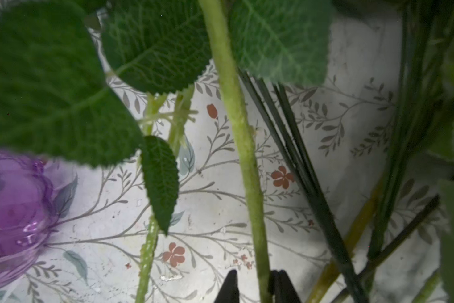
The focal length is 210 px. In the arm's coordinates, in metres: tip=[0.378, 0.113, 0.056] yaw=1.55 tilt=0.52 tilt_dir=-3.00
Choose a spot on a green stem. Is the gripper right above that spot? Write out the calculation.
Green stem: at (432, 283)
Where the gripper would land: (255, 282)
Error right in the picture ≈ 0.099 m
Error up in the picture ≈ -0.014 m
Picture right, in the arm's axes = (cos(yaw), sin(yaw)) = (cos(1.55), sin(1.55)) = (0.021, 1.000)
Picture up, in the arm's axes = (-sin(yaw), cos(yaw)) = (-1.000, 0.021)
Move = error right · picture right + error up · picture up = 0.099 · (0.021, 1.000) + (-0.014) · (-1.000, 0.021) = (0.016, 0.099) m
New position = tip + move = (0.378, 0.113) + (0.016, 0.099) = (0.394, 0.212) m
Distance to move = √(0.016² + 0.099²) = 0.100 m
Lined up (within 0.02 m)? 0.100 ≥ 0.02, so no
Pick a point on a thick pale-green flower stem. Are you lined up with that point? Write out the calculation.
Thick pale-green flower stem: at (142, 288)
Where the gripper would land: (255, 282)
Error right in the picture ≈ -0.083 m
Error up in the picture ≈ -0.029 m
Picture right, in the arm's axes = (cos(yaw), sin(yaw)) = (cos(1.55), sin(1.55)) = (0.021, 1.000)
Picture up, in the arm's axes = (-sin(yaw), cos(yaw)) = (-1.000, 0.021)
Move = error right · picture right + error up · picture up = -0.083 · (0.021, 1.000) + (-0.029) · (-1.000, 0.021) = (0.027, -0.084) m
New position = tip + move = (0.378, 0.113) + (0.027, -0.084) = (0.405, 0.029) m
Distance to move = √(0.027² + (-0.084)²) = 0.088 m
Lined up (within 0.02 m)? 0.088 ≥ 0.02, so no
